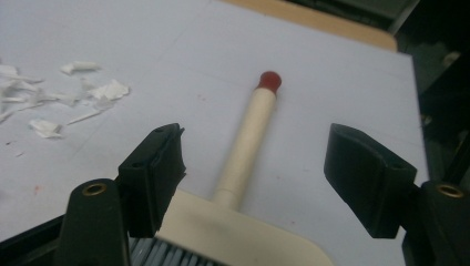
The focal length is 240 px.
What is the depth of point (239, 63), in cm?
27.1
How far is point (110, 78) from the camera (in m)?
0.23
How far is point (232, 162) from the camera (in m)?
0.19
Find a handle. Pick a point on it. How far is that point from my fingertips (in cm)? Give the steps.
Where the fingertips would meet: at (253, 146), depth ≈ 11.2 cm
Handle: at (247, 133), depth ≈ 20.9 cm
Ahead = object depth − fingertip depth = 20.9 − 11.2 = 9.7 cm
Right of the fingertips ≈ 0.3 cm
Down from the fingertips ≈ -0.6 cm
Straight-line distance = √(ahead² + right² + down²) = √(9.7² + 0.3² + (-0.6)²) = 9.7 cm
